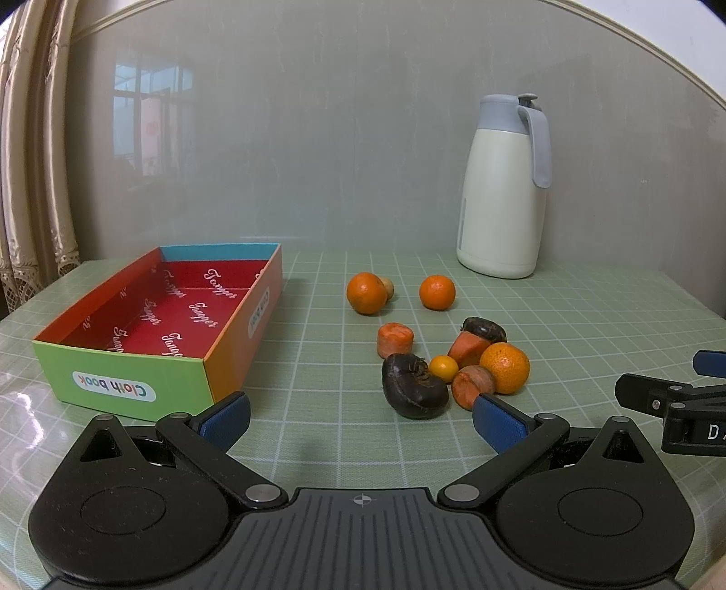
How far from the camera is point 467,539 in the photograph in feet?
0.154

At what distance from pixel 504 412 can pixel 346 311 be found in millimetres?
253

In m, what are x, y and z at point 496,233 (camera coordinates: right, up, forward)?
(0.181, 0.109, 0.428)

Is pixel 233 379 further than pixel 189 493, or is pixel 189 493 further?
pixel 233 379

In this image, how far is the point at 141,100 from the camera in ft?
1.413

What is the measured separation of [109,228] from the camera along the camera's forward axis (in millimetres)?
534

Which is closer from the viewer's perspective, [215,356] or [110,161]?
[215,356]

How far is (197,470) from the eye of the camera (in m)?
0.069

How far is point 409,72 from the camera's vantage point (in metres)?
0.438

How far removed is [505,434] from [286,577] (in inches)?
3.65

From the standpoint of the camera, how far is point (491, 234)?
432 mm

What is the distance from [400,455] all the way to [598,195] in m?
0.624

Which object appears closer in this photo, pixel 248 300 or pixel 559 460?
pixel 559 460

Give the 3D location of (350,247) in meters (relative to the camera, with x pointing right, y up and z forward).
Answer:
(-0.023, 0.111, 0.564)

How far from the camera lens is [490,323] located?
0.884 feet

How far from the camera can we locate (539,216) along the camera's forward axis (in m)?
0.420

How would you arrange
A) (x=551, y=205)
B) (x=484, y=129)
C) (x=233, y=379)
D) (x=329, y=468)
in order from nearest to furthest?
(x=329, y=468) → (x=233, y=379) → (x=484, y=129) → (x=551, y=205)

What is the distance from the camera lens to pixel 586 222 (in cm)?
53.7

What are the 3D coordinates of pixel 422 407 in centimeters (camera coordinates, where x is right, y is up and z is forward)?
(3.7, -5.8, 20.4)

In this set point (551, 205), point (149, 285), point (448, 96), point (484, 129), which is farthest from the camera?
point (551, 205)

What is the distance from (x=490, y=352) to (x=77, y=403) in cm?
31.6

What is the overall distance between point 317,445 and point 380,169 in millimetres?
447

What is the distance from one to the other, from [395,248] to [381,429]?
1.322 ft
